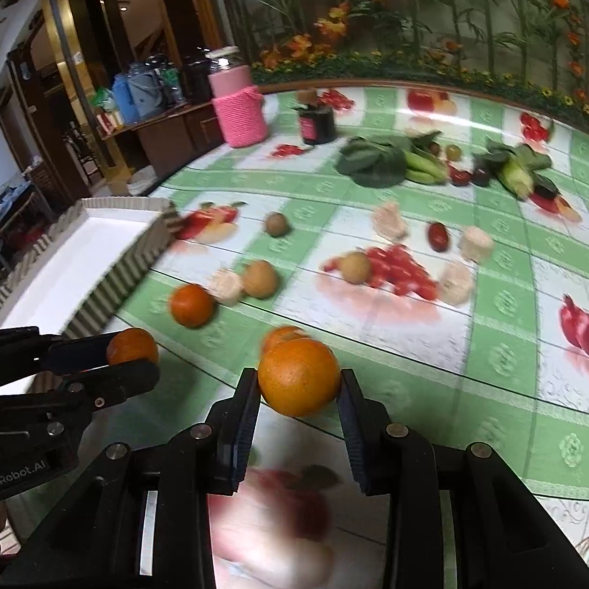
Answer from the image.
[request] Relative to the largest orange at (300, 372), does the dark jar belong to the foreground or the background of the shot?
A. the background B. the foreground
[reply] A
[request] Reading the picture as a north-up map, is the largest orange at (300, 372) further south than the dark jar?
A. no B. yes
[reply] B
